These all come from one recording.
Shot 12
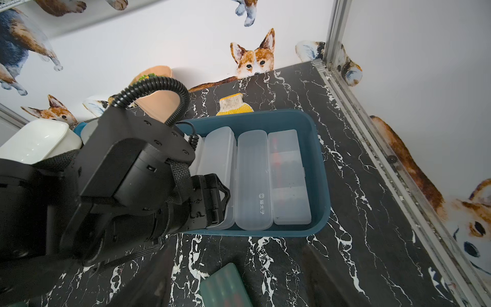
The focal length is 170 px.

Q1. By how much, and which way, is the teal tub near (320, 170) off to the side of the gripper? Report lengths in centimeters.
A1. 14.1 cm right

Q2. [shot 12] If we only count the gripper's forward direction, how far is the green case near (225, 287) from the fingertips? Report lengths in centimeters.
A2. approximately 10.1 cm

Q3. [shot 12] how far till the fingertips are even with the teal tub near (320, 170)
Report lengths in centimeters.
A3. approximately 19.6 cm

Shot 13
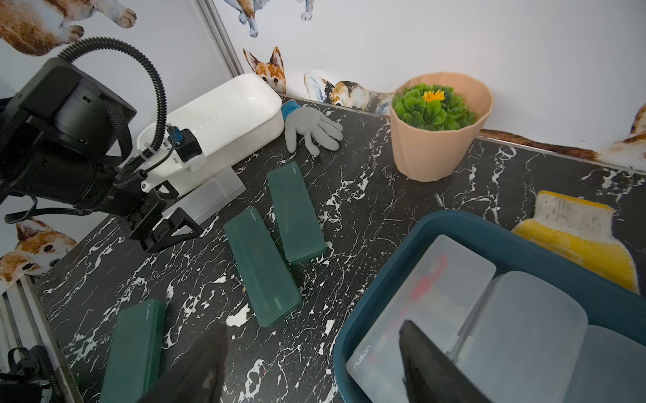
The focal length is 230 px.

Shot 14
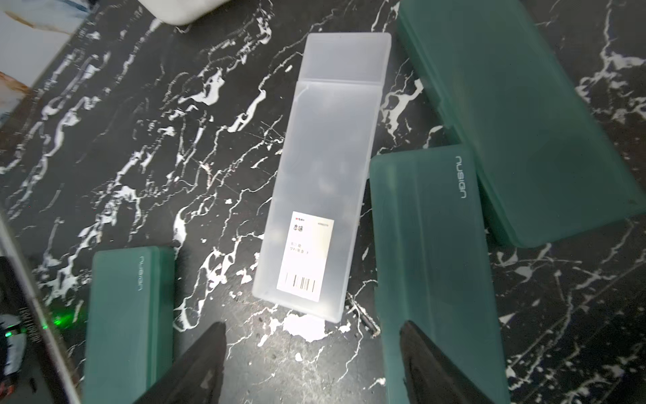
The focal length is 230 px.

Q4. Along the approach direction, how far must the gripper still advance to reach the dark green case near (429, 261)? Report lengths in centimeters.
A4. approximately 5.5 cm

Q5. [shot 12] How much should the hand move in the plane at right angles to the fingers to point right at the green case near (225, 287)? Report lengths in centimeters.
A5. 2.2 cm left and 22.1 cm down

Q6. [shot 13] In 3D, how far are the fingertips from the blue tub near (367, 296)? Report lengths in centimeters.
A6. approximately 18.6 cm

